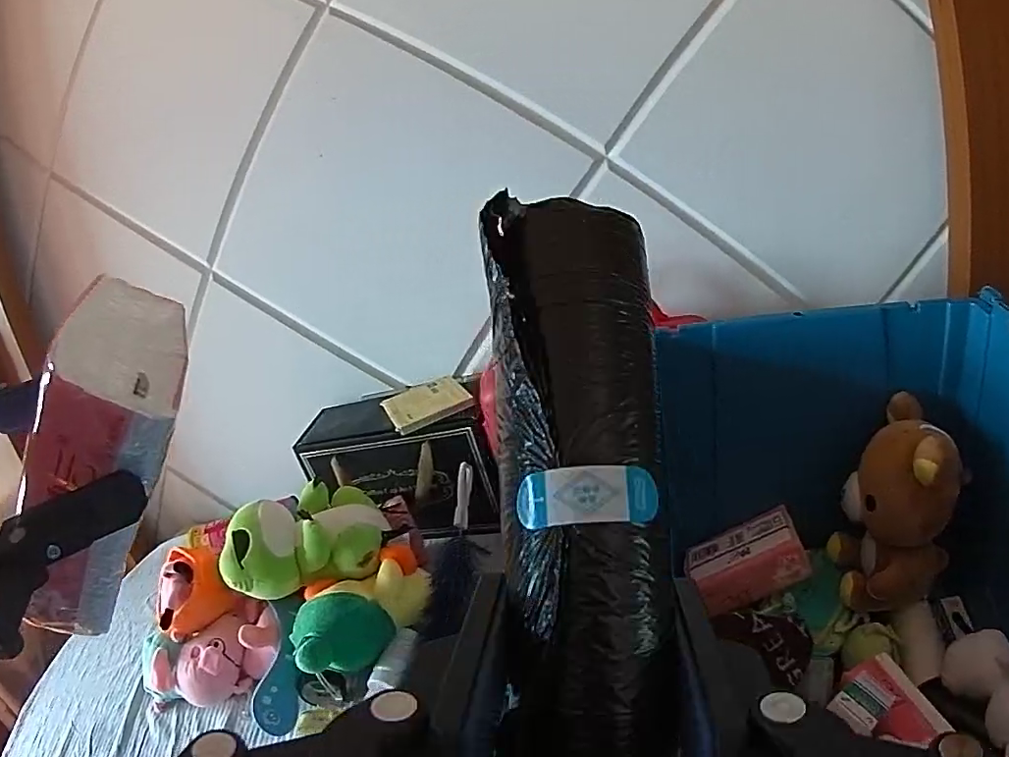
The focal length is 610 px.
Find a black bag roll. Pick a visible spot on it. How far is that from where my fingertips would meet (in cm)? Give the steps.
Where the fingertips would meet: at (586, 606), depth ≈ 12.9 cm
Black bag roll: at (591, 751), depth ≈ 9.3 cm
Forward = object depth − fingertip depth = 9.3 − 12.9 = -3.6 cm
Right of the fingertips ≈ 0.1 cm
Down from the fingertips ≈ 1.6 cm
Total distance = √(forward² + right² + down²) = √((-3.6)² + 0.1² + 1.6²) = 3.9 cm
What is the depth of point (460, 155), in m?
0.688
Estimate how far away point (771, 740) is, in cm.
7.1
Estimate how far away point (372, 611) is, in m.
0.588
